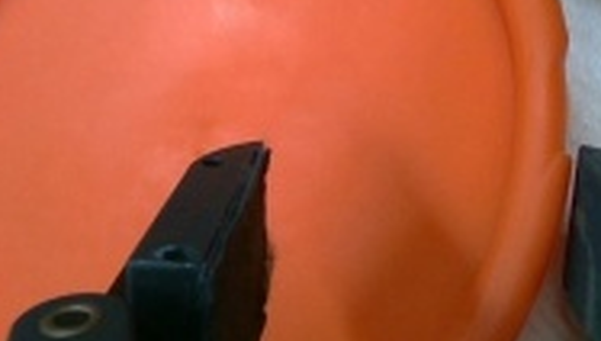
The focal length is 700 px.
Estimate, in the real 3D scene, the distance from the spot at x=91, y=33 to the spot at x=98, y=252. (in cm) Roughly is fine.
The Euclidean distance from the spot at x=91, y=33 to the spot at x=98, y=252 measures 5 cm.
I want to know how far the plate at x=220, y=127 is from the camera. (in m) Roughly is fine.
In camera coordinates, the plate at x=220, y=127 has a depth of 0.15 m.
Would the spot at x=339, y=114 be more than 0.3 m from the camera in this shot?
No.
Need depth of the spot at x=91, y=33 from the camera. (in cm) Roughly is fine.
The distance between the lens and the spot at x=91, y=33 is 16 cm.
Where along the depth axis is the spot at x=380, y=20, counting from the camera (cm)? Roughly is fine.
The spot at x=380, y=20 has a depth from the camera of 13 cm.
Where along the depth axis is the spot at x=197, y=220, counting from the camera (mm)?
In this image, the depth of the spot at x=197, y=220 is roughly 80 mm.
